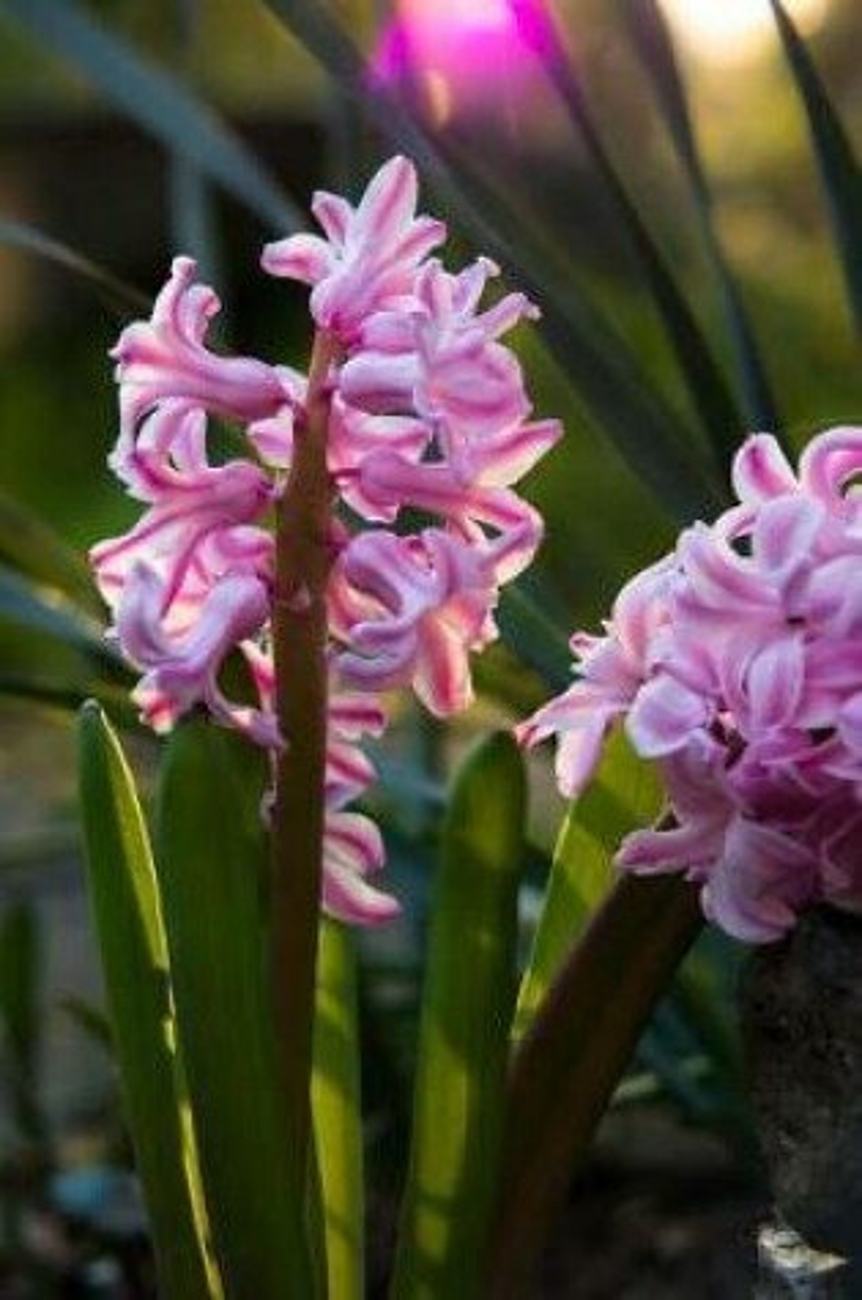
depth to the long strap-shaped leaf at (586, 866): 0.74 m
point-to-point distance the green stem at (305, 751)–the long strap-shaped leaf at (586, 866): 0.06 m
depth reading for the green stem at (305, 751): 0.70 m
